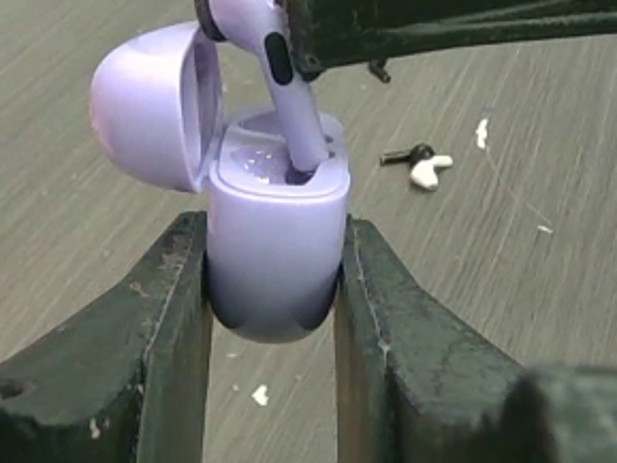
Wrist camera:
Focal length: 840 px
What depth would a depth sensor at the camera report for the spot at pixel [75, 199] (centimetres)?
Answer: 49.6 cm
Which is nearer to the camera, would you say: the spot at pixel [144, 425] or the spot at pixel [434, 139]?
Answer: the spot at pixel [144, 425]
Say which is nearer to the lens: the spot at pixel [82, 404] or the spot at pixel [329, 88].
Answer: the spot at pixel [82, 404]
